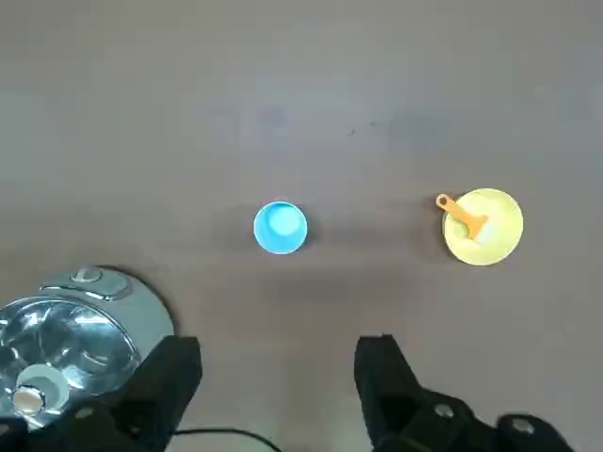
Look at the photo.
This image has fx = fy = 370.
How far does the point at column 562, row 409 lie from the point of view of this shot? -> 65.5 centimeters.
Quick check: how far is the point at column 447, row 101 from the point at column 575, row 254? -> 33.5 centimeters.
Estimate how far from the lens the point at column 575, row 254 is. -> 60.0 centimeters.
Say how far the point at column 196, row 112 is from the point at column 562, row 409. -> 82.2 centimeters.
depth of the point at column 196, row 112 -> 57.2 centimeters.
The point at column 562, row 150 vs the point at column 298, row 390: is the first one farther from the camera? (Y/N) -> N.
